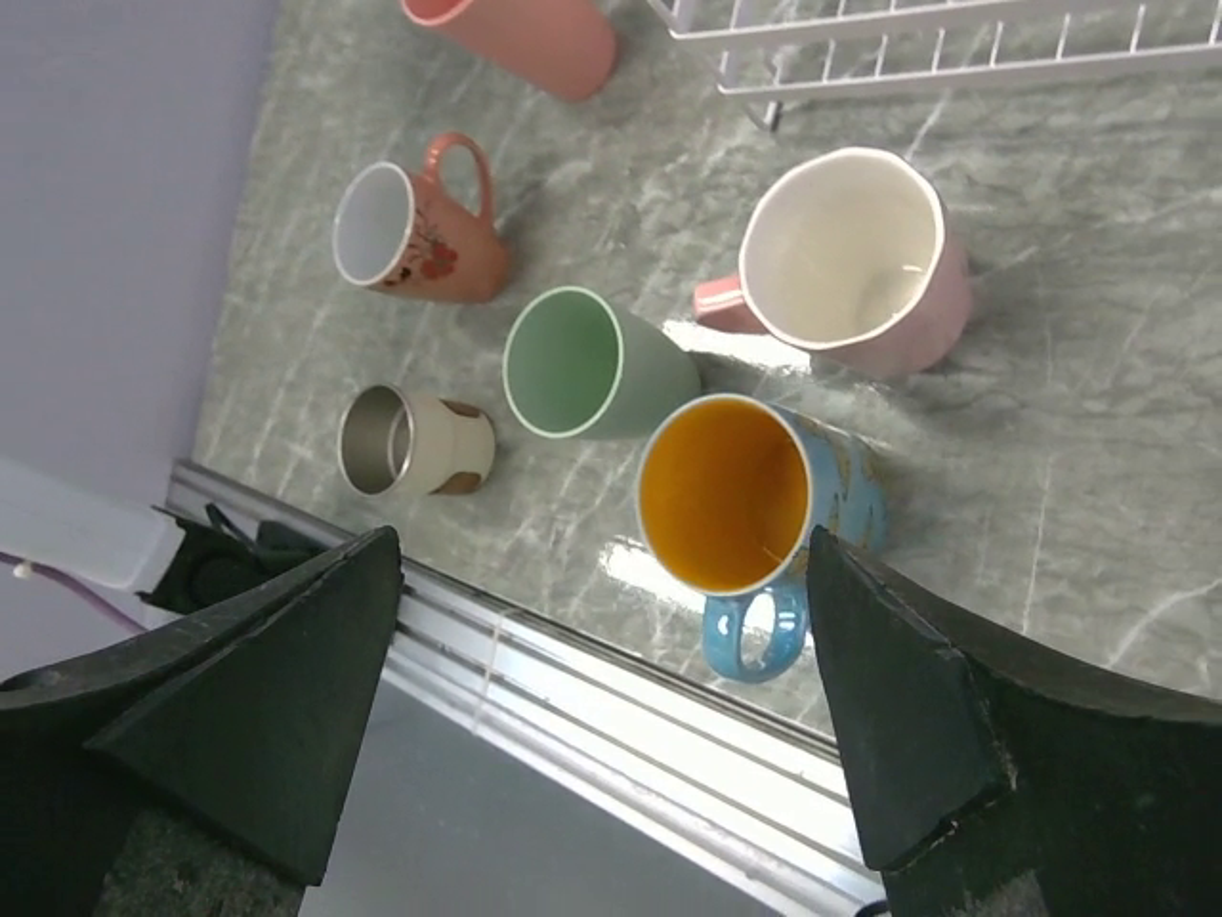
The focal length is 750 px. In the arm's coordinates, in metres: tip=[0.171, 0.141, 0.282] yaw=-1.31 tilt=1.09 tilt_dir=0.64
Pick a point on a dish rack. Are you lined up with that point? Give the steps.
Dish rack: at (850, 58)
Where the gripper would land if lowered straight down: (937, 535)
Gap right in the image ≈ -0.036 m
Gap up in the image ≈ 0.267 m
Image right, in the arm's axes = (cos(yaw), sin(yaw)) = (cos(-1.31), sin(-1.31)) = (0.258, -0.966)
Image up, in the arm's axes = (-sin(yaw), cos(yaw)) = (0.966, 0.258)
Move = gap right × image right + gap up × image up = -0.036 × (0.258, -0.966) + 0.267 × (0.966, 0.258) = (0.249, 0.104) m
New position = tip + move = (0.171, 0.141) + (0.249, 0.104) = (0.420, 0.245) m
Distance to move = √(0.249² + 0.104²) = 0.270 m
Lined up (within 0.02 m)? 0.270 ≥ 0.02, so no
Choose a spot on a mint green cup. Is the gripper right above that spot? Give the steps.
Mint green cup: at (592, 371)
Where the gripper would land if lowered straight down: (937, 535)
Gap right in the image ≈ -0.175 m
Gap up in the image ≈ 0.094 m
Image right, in the arm's axes = (cos(yaw), sin(yaw)) = (cos(-1.31), sin(-1.31)) = (0.258, -0.966)
Image up, in the arm's axes = (-sin(yaw), cos(yaw)) = (0.966, 0.258)
Move = gap right × image right + gap up × image up = -0.175 × (0.258, -0.966) + 0.094 × (0.966, 0.258) = (0.046, 0.193) m
New position = tip + move = (0.171, 0.141) + (0.046, 0.193) = (0.217, 0.334) m
Distance to move = √(0.046² + 0.193²) = 0.198 m
Lined up (within 0.02 m)? 0.198 ≥ 0.02, so no
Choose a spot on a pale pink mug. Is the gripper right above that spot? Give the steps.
Pale pink mug: at (558, 42)
Where the gripper would land if lowered straight down: (937, 535)
Gap right in the image ≈ -0.200 m
Gap up in the image ≈ 0.306 m
Image right, in the arm's axes = (cos(yaw), sin(yaw)) = (cos(-1.31), sin(-1.31)) = (0.258, -0.966)
Image up, in the arm's axes = (-sin(yaw), cos(yaw)) = (0.966, 0.258)
Move = gap right × image right + gap up × image up = -0.200 × (0.258, -0.966) + 0.306 × (0.966, 0.258) = (0.244, 0.272) m
New position = tip + move = (0.171, 0.141) + (0.244, 0.272) = (0.415, 0.413) m
Distance to move = √(0.244² + 0.272²) = 0.365 m
Lined up (within 0.02 m)? 0.365 ≥ 0.02, so no
